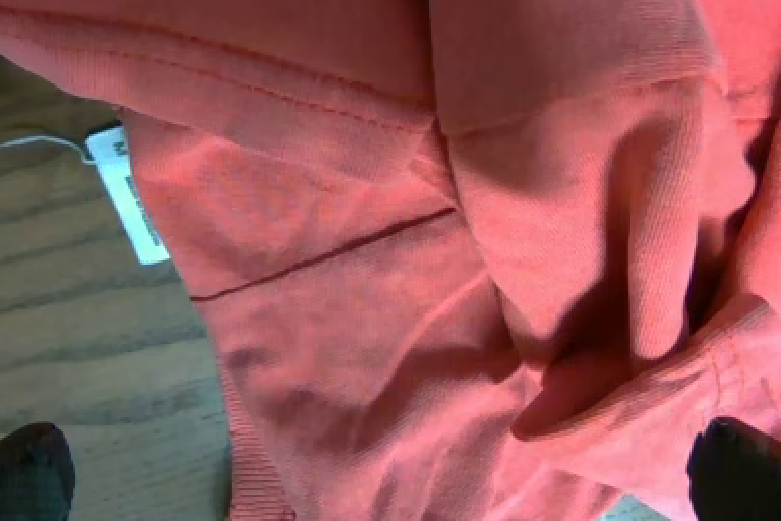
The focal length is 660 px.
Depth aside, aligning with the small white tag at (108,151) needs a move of 0.060 m to the left and 0.022 m up.
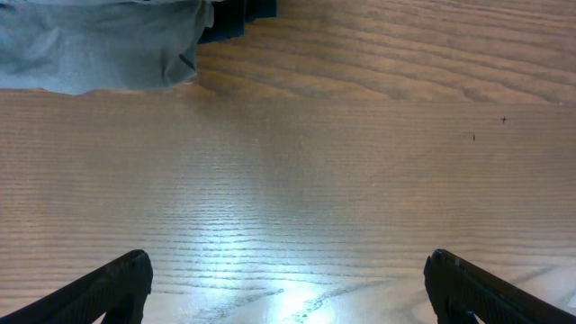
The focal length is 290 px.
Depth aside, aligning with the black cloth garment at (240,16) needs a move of 0.032 m to the left and 0.074 m up.
